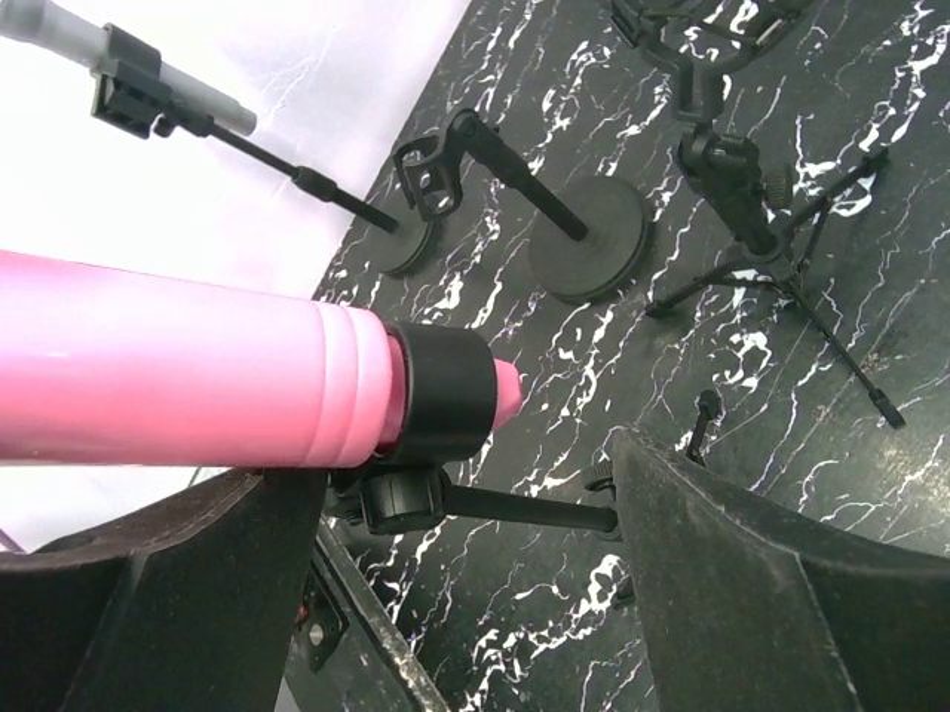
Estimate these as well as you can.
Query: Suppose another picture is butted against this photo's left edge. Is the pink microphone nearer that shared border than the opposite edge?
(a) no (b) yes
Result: (b)
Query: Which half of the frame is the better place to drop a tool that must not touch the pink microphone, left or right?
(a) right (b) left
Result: (a)
